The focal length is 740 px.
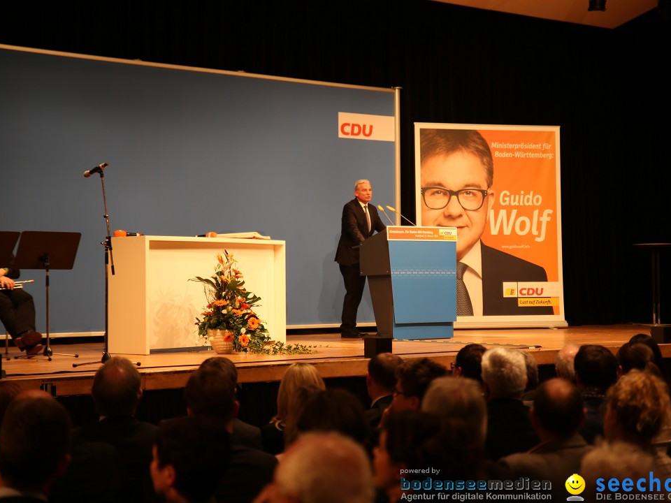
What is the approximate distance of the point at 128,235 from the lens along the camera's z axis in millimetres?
5602

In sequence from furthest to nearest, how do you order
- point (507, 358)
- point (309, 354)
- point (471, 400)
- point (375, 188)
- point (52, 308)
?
point (375, 188) → point (52, 308) → point (309, 354) → point (507, 358) → point (471, 400)

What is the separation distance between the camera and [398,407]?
9.34ft

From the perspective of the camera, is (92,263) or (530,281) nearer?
(92,263)

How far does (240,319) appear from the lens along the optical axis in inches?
219

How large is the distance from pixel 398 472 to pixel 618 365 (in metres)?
2.11

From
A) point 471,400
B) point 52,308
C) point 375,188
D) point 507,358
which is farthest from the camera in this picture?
point 375,188

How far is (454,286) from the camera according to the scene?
670 centimetres

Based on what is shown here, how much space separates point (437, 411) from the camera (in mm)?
2141

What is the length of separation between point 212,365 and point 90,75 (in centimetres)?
485

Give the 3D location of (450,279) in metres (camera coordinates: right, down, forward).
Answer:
(1.04, 0.25, 6.67)

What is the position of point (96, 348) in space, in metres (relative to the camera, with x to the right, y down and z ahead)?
(-2.07, 0.84, 6.45)

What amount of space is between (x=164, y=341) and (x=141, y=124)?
8.94 ft

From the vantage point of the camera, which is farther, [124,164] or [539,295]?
[539,295]

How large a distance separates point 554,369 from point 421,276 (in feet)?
4.76

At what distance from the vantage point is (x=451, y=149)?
8600 mm

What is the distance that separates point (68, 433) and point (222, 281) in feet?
12.0

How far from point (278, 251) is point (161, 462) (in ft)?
14.7

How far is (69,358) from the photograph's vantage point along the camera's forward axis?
214 inches

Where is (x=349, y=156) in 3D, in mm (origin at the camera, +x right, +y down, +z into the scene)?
(164, -1083, 8459)

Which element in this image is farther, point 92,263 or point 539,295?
point 539,295

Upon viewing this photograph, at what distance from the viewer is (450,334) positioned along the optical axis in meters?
6.80

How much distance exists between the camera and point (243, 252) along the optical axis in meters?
6.07
